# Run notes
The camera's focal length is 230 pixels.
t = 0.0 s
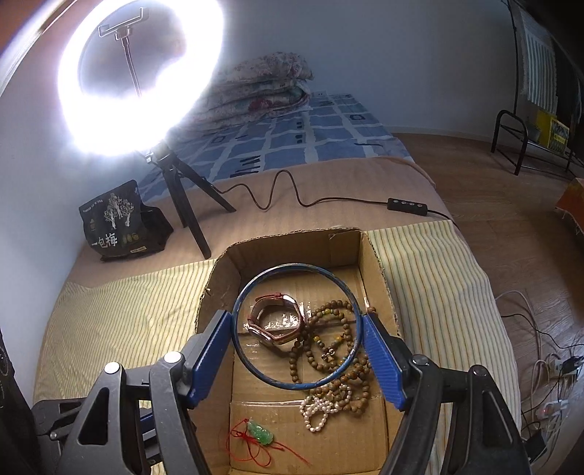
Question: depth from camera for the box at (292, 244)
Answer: About 25.8 cm.

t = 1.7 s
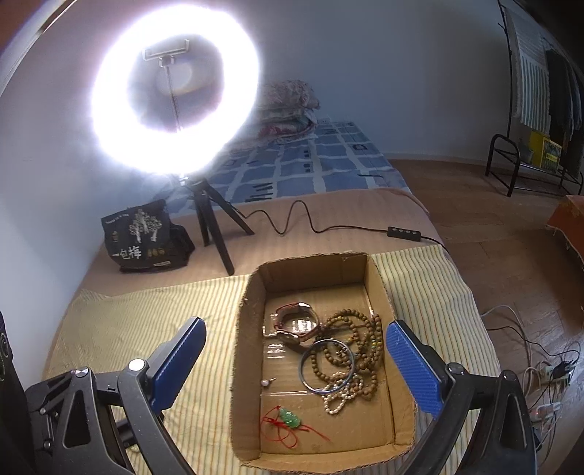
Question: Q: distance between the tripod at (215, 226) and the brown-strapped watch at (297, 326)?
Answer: Straight line: 22.7 cm.

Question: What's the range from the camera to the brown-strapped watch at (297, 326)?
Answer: The depth is 30.0 cm.

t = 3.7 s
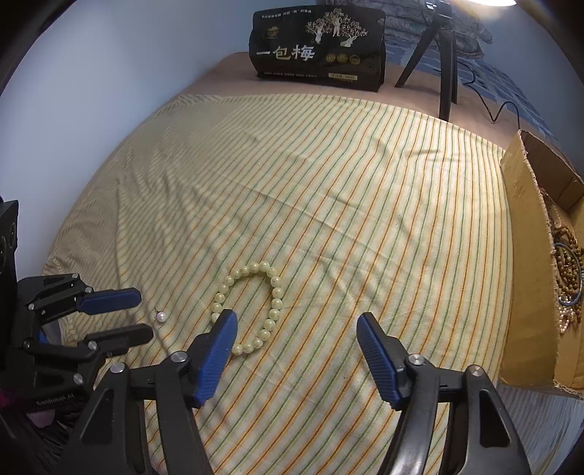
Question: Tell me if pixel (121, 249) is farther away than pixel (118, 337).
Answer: Yes

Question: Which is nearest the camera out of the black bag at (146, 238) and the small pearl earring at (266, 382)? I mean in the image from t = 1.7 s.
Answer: Going with the small pearl earring.

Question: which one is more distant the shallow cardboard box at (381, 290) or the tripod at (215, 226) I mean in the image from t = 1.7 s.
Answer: The tripod, it's more distant.

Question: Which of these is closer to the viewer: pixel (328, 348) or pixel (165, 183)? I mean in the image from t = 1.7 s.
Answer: Closer: pixel (328, 348)

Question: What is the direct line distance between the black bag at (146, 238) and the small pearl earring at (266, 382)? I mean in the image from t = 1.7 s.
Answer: Estimated: 38.7 cm.

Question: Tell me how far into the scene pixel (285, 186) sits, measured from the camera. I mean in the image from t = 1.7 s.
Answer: 66.6 cm from the camera.

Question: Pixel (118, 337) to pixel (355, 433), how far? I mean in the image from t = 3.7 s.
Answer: roughly 16.9 cm

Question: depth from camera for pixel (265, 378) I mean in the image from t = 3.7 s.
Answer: Somewhere near 13.0 cm.

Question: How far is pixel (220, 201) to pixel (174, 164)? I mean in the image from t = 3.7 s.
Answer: Around 11.3 cm, point to point.

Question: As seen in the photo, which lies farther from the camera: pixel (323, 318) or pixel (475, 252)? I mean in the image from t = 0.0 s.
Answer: It would be pixel (475, 252).

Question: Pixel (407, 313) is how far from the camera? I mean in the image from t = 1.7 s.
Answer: Looks like 28.7 cm.

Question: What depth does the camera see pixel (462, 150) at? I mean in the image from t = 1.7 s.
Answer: Depth: 132.4 cm.

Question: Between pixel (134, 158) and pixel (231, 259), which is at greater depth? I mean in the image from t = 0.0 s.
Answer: The farther one is pixel (134, 158).

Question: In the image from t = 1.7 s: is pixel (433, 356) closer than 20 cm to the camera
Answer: Yes

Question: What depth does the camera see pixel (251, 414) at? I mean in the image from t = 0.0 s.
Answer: It's about 18.1 cm away.

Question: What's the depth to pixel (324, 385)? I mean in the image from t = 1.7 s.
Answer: Roughly 23.6 cm from the viewpoint.

